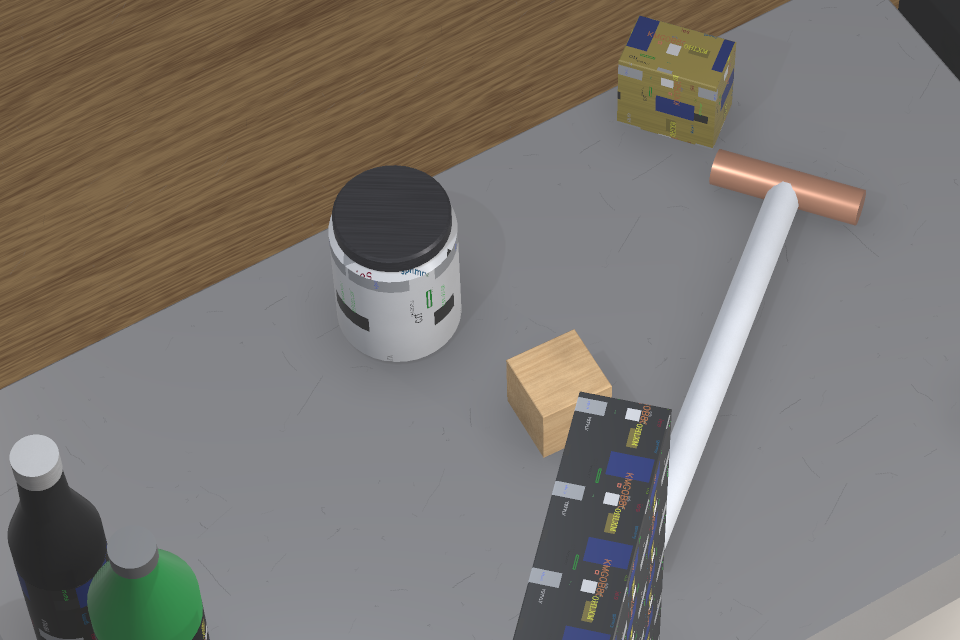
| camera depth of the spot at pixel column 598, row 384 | 2.14 meters |
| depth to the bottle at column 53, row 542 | 1.96 meters |
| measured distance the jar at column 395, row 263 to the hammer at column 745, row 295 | 0.26 meters |
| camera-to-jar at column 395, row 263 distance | 2.11 meters |
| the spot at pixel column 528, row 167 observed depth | 2.31 meters |
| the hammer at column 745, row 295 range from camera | 2.21 meters |
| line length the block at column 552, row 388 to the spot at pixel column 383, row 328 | 0.13 meters |
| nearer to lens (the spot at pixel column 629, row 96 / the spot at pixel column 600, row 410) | the spot at pixel column 600, row 410 |
